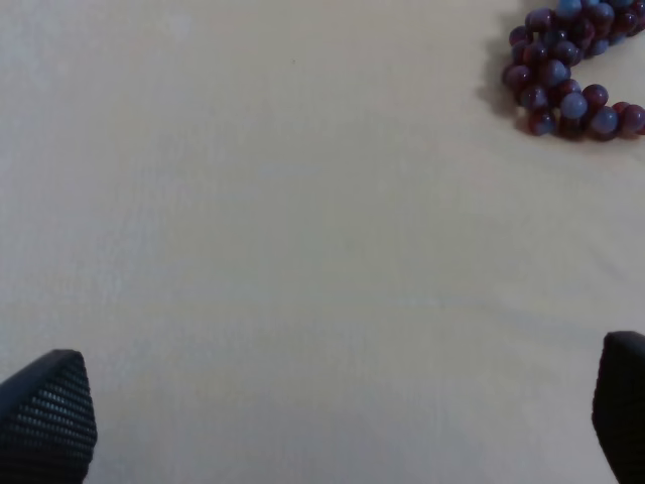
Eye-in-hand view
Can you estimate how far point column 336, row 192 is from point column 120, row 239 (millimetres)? It's about 153 mm.
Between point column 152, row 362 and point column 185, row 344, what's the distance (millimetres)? That's roughly 22 mm.
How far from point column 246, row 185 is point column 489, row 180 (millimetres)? Close to 177 mm.
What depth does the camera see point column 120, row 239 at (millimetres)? Around 423 mm.
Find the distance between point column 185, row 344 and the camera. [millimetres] Roughly 383 mm from the viewpoint.
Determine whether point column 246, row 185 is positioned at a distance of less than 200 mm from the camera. no
